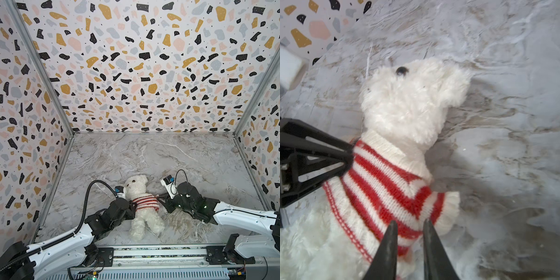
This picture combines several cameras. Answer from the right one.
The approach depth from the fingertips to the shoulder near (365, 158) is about 0.070 meters.
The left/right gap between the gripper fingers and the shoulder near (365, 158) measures 0.043 meters to the left.
